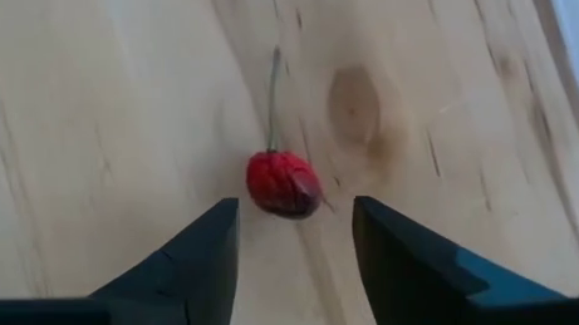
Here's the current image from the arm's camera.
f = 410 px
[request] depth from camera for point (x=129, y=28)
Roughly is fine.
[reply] About 0.12 metres.
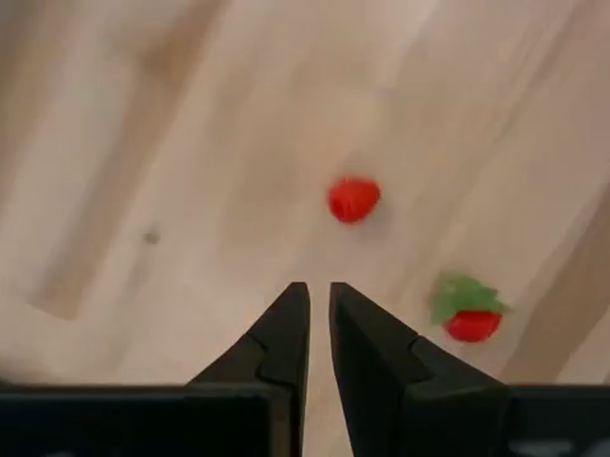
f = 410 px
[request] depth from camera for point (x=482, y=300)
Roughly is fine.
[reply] About 0.25 metres.
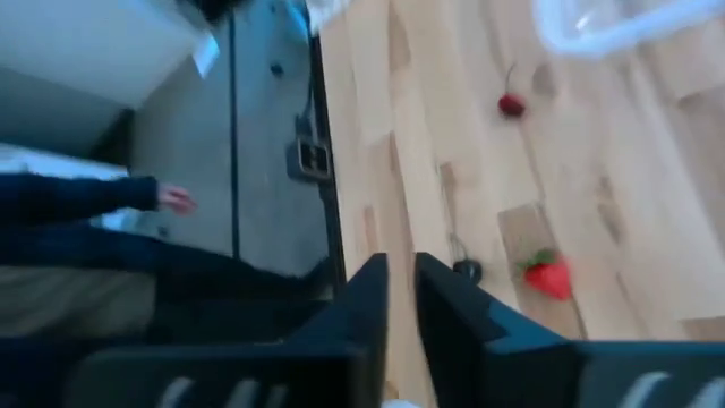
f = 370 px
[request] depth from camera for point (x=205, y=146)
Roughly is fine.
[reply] About 2.29 metres.
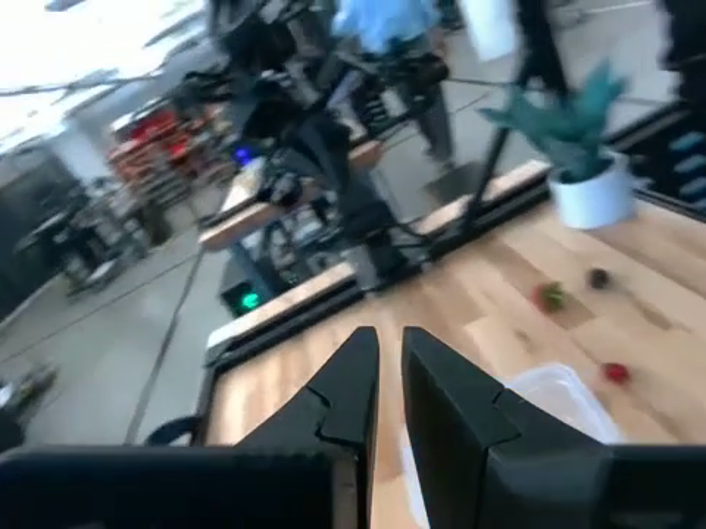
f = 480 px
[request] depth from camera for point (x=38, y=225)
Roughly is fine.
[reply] About 5.21 metres.
